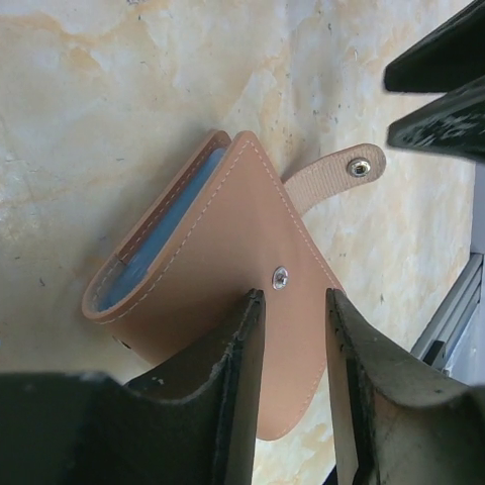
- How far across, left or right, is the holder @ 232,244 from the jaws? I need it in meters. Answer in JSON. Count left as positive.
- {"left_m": 0.019}
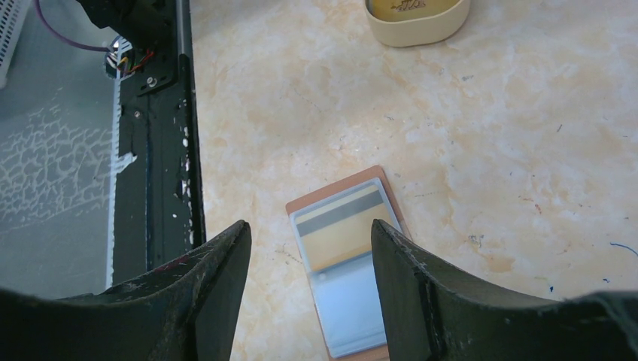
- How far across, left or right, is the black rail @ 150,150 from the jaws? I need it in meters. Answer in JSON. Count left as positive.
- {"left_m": 0.218}
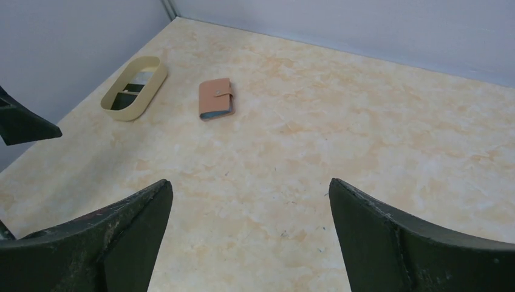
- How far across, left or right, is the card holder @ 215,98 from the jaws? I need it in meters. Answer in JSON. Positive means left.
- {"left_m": 0.085}
